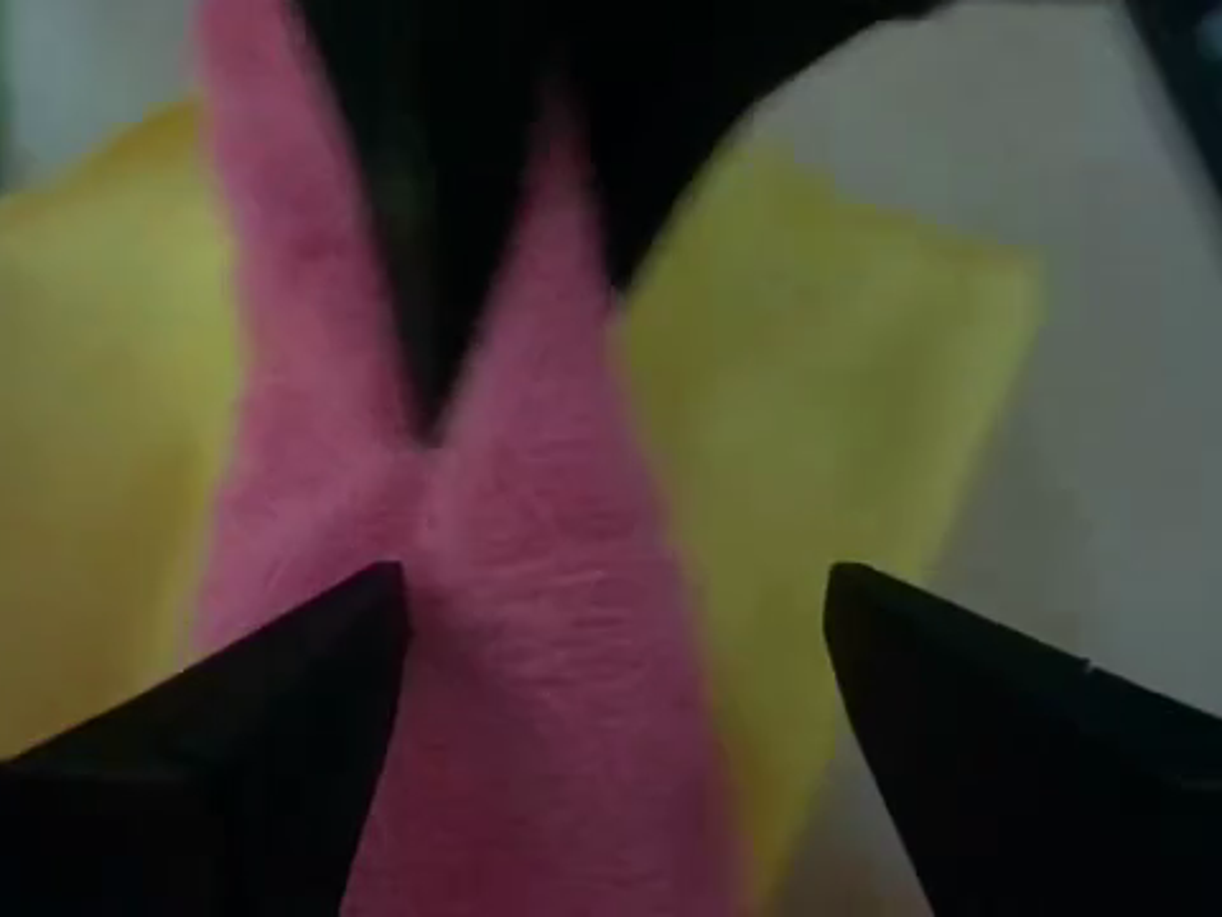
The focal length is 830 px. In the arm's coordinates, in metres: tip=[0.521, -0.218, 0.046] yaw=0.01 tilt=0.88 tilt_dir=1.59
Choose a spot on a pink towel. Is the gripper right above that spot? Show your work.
Pink towel: pixel (546, 816)
Spot straight below the gripper: (632, 610)
Offset right in the image ≈ -0.012 m
Offset up in the image ≈ -0.023 m
Image right, in the arm's axes = (cos(yaw), sin(yaw)) = (cos(0.01), sin(0.01)) = (1.000, 0.010)
Image up, in the arm's axes = (-sin(yaw), cos(yaw)) = (-0.010, 1.000)
Move = offset right · image right + offset up · image up = -0.012 · (1.000, 0.010) + (-0.023) · (-0.010, 1.000) = (-0.012, -0.023) m
Goal = tip + move = (0.521, -0.218) + (-0.012, -0.023) = (0.509, -0.241) m
Distance to move = √((-0.012)² + (-0.023)²) = 0.026 m
Lined up (within 0.02 m)? 0.026 ≥ 0.02, so no
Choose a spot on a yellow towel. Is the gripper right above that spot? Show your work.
Yellow towel: pixel (823, 334)
Spot straight below the gripper: (632, 610)
Offset right in the image ≈ 0.046 m
Offset up in the image ≈ 0.072 m
Image right, in the arm's axes = (cos(yaw), sin(yaw)) = (cos(0.01), sin(0.01)) = (1.000, 0.010)
Image up, in the arm's axes = (-sin(yaw), cos(yaw)) = (-0.010, 1.000)
Move = offset right · image right + offset up · image up = 0.046 · (1.000, 0.010) + 0.072 · (-0.010, 1.000) = (0.045, 0.072) m
Goal = tip + move = (0.521, -0.218) + (0.045, 0.072) = (0.566, -0.146) m
Distance to move = √(0.045² + 0.072²) = 0.085 m
Lined up (within 0.02 m)? 0.085 ≥ 0.02, so no
